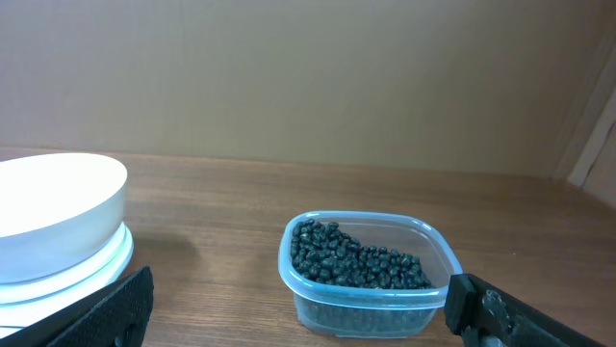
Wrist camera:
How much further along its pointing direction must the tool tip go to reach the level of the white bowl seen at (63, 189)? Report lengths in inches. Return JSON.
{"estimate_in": 9.9}
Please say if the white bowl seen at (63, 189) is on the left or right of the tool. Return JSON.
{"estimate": "left"}
